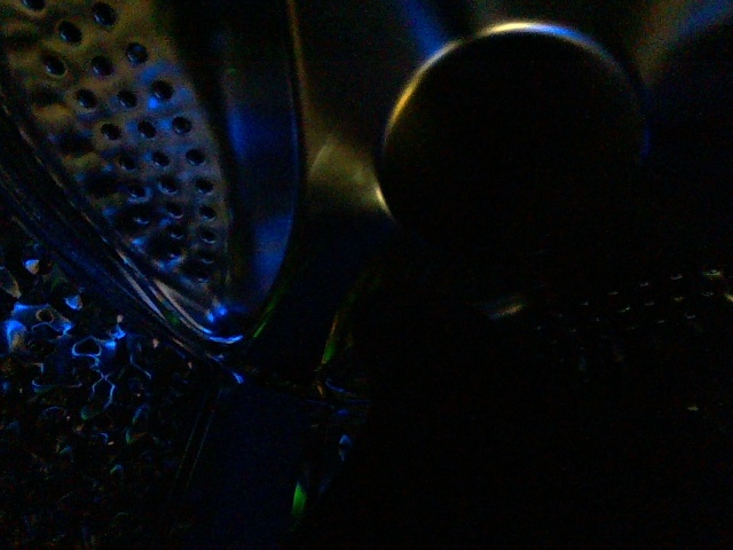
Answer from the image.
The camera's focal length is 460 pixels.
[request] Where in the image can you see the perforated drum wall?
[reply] (127, 172)
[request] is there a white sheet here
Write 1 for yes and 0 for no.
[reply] 0
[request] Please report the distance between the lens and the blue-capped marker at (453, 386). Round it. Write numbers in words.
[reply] No blue-capped marker in this image.
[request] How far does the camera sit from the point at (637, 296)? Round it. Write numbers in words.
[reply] Twenty-eight centimetres.
